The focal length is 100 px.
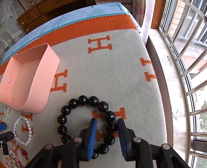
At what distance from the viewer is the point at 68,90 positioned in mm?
155

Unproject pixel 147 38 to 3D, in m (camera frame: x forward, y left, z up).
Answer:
(0.624, -0.317, 0.351)

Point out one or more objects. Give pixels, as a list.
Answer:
- black bracelet (89, 124)

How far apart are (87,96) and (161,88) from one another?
1.798ft

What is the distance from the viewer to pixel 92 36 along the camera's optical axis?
0.646ft

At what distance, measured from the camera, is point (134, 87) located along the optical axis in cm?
13.8

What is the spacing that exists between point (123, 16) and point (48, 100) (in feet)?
0.886

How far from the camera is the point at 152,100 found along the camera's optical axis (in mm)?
126

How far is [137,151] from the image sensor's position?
6.1 cm

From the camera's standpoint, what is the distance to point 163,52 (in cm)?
56.9

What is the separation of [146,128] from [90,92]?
9.7 cm

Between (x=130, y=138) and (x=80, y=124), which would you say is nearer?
(x=130, y=138)

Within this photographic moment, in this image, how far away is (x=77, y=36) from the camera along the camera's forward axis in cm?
20.7

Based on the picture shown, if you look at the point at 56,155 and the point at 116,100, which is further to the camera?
the point at 116,100

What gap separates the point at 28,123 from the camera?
0.142m

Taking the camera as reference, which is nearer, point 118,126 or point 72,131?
point 118,126

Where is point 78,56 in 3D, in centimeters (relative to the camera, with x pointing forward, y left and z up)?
(18.0, 4.7, 5.3)

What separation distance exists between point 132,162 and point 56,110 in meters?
0.142
